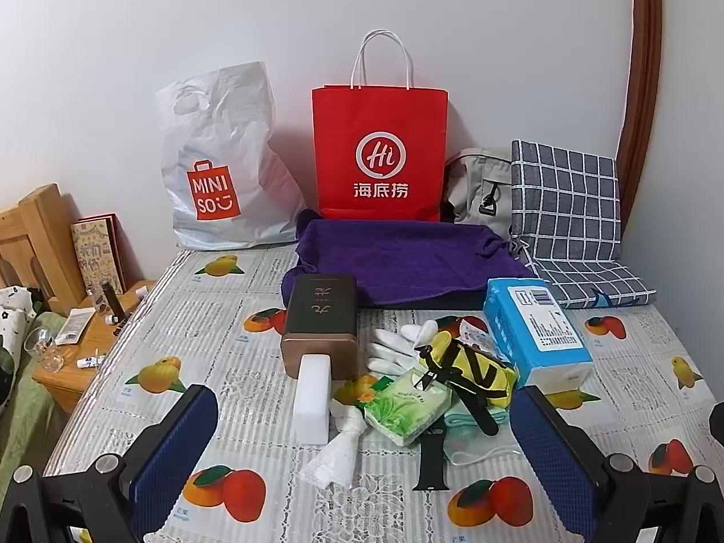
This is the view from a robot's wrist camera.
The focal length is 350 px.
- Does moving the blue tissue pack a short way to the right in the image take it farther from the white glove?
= yes
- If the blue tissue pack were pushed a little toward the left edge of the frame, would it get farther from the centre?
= no
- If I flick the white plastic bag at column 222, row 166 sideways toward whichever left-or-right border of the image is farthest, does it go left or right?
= right
